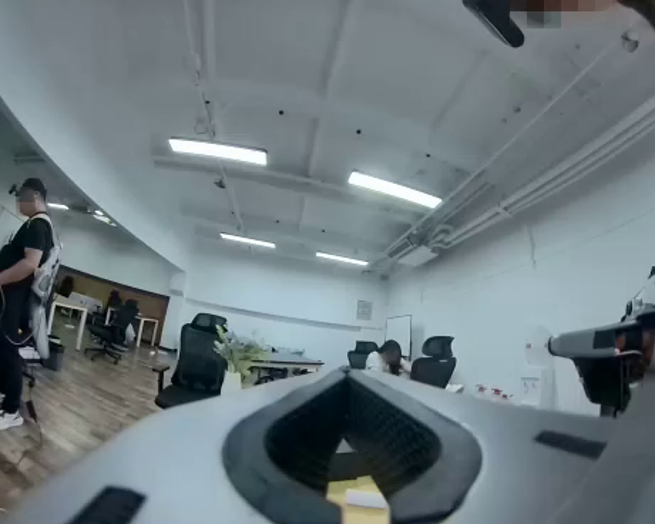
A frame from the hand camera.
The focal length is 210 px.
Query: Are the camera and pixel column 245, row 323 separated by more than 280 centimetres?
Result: yes
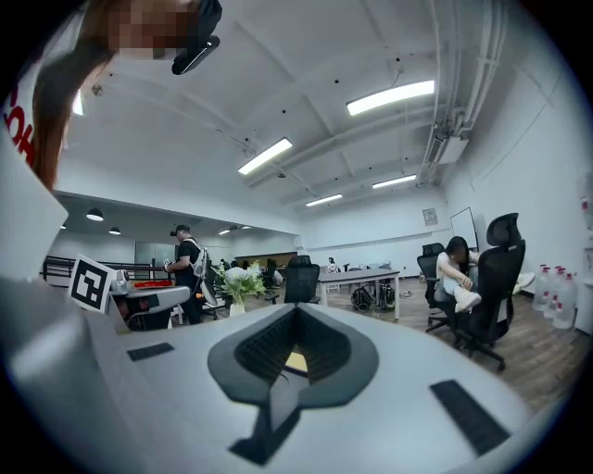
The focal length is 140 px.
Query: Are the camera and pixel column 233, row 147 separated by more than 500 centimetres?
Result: no
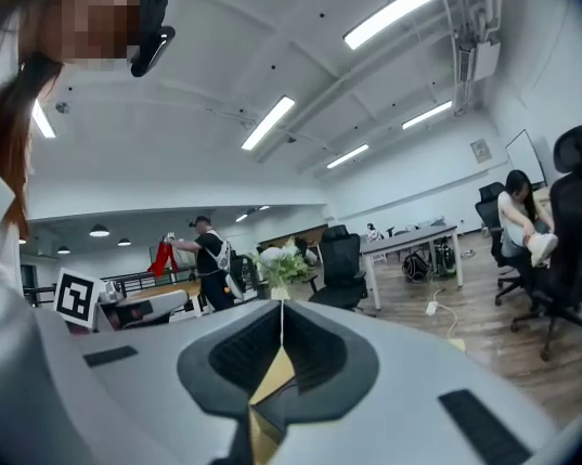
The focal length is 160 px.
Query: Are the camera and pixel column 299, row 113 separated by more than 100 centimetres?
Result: yes
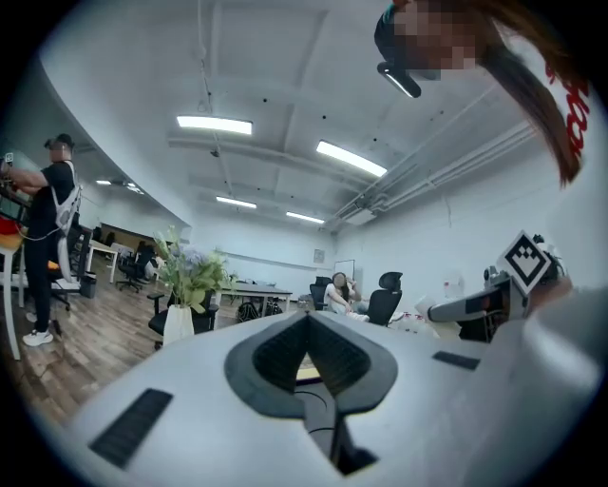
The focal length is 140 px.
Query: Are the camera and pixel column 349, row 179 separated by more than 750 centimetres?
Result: no
